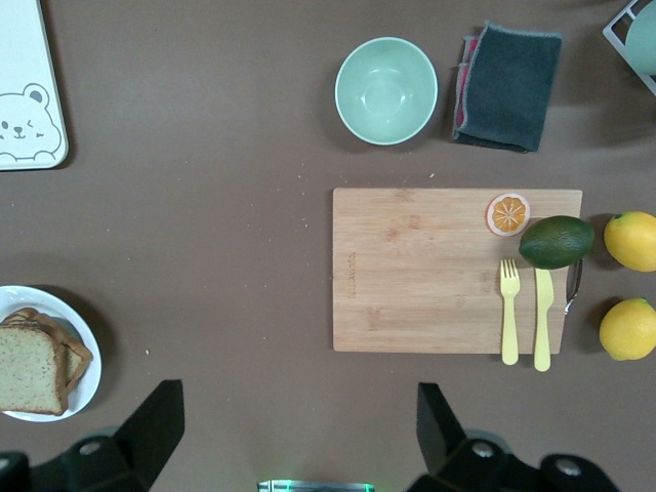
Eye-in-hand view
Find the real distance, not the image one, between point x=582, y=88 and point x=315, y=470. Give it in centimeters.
68.5
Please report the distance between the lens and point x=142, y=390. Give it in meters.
0.634
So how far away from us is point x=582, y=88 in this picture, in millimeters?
502
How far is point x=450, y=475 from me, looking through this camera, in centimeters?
9.4
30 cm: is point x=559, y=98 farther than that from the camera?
yes
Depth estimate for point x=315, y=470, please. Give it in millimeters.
649
